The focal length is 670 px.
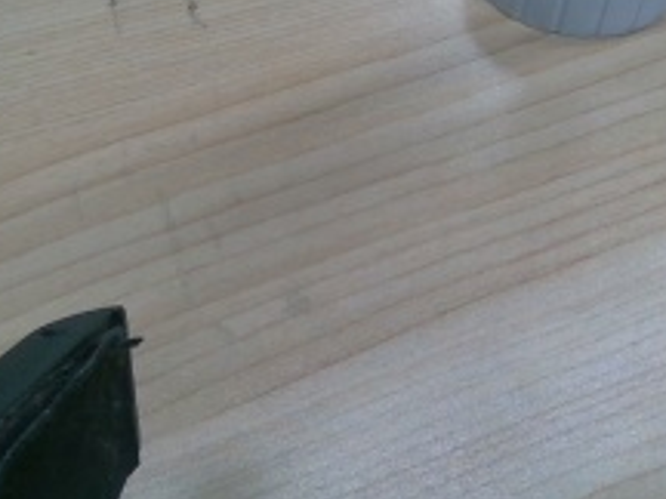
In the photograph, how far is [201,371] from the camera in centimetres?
19.7

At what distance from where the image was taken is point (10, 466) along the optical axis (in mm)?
69

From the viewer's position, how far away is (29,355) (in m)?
0.084

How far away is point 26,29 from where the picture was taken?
0.292m

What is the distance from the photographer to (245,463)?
18.0cm

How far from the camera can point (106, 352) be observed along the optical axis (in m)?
0.091

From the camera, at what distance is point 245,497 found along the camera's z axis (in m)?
0.176

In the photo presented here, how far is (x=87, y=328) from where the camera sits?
0.091 metres
